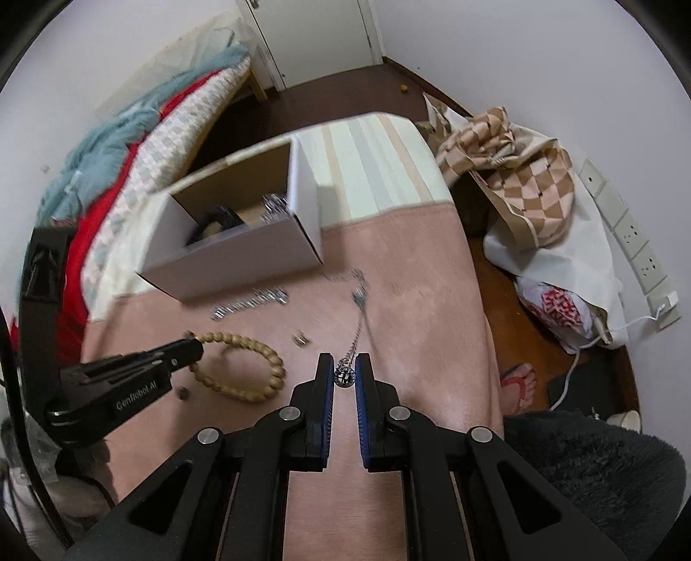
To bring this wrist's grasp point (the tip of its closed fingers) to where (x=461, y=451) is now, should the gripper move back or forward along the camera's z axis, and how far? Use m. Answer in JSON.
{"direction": "back", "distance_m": 0.070}

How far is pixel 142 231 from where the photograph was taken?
1.212 ft

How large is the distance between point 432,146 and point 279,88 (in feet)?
6.094

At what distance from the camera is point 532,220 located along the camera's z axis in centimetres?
43.7

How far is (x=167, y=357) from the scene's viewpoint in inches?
6.12

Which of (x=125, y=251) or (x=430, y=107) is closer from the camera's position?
(x=125, y=251)

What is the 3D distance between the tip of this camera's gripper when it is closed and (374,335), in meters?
0.075

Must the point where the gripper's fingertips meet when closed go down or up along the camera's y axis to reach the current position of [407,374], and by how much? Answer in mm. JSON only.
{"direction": "down", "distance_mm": 22}

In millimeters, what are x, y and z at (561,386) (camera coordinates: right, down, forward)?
(513, 222, 444)

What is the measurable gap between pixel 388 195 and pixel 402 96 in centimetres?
147.1

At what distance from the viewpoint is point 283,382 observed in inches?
7.81

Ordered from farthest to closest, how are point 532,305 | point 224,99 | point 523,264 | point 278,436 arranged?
point 224,99, point 523,264, point 532,305, point 278,436

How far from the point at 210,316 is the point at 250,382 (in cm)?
8.8

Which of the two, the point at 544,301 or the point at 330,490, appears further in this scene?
the point at 544,301

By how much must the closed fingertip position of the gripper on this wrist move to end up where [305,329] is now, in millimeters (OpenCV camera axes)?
(-33, -6, 88)

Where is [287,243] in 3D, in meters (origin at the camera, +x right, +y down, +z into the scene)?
(-0.045, -0.040, 0.206)

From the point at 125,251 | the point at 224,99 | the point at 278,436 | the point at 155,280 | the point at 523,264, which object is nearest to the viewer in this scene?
the point at 278,436

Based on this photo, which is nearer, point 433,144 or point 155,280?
point 155,280

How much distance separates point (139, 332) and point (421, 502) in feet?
1.179

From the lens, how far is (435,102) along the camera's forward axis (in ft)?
2.253

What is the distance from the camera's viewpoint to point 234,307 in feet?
0.802

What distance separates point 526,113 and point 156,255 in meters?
0.993

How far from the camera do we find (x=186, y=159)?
2.081 feet

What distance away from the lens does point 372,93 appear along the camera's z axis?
131.7cm

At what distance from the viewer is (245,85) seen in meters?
1.587

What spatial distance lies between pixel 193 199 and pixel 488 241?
664 mm

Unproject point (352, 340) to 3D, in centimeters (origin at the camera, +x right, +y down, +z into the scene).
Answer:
(0.6, 3.7, 20.3)
